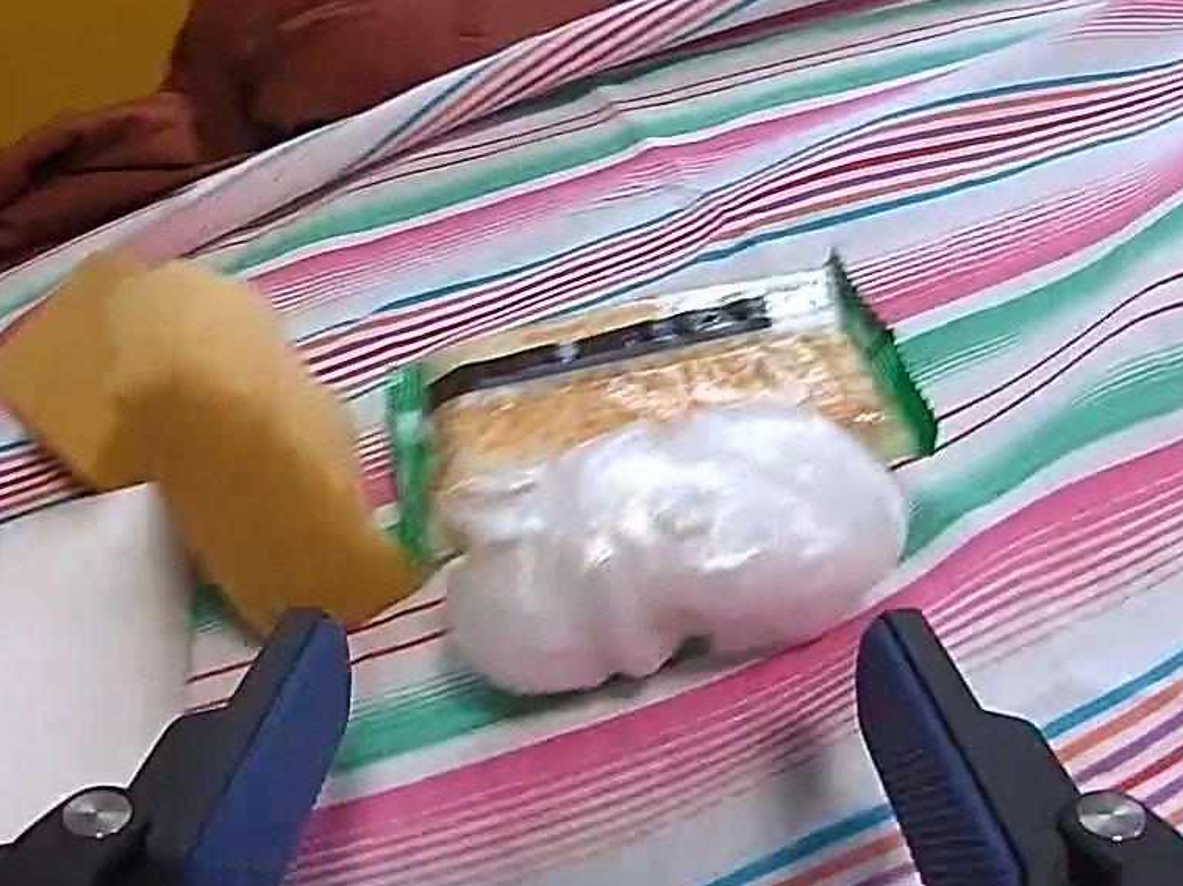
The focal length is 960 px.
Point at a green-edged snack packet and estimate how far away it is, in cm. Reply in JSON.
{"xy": [666, 377], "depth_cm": 19.6}
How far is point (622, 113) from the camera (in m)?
0.324
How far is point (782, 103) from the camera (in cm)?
30.6
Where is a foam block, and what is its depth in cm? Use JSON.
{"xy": [58, 666], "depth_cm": 16.6}
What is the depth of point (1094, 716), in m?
0.137
